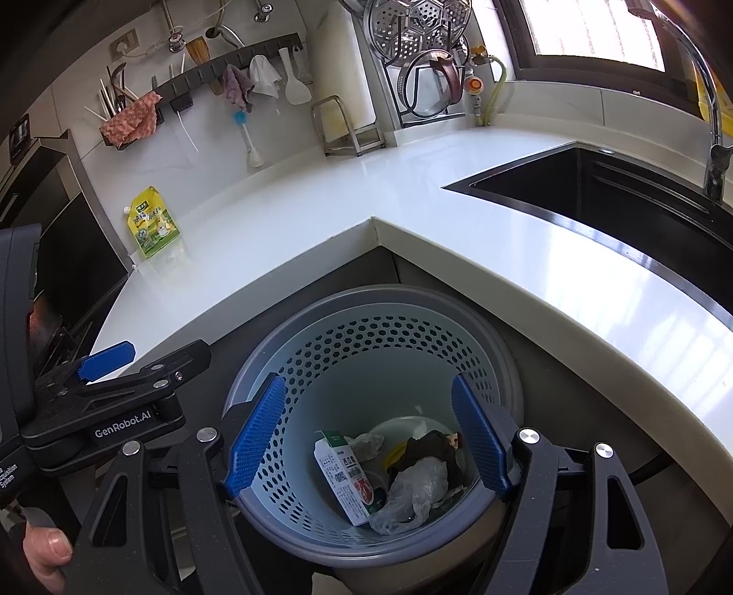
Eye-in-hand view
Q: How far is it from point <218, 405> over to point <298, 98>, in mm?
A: 754
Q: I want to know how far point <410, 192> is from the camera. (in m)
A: 0.321
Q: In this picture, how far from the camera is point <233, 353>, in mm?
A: 295
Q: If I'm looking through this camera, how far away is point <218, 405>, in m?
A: 0.309
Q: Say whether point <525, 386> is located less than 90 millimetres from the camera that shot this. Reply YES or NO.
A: NO
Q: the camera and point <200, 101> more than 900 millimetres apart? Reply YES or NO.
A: NO
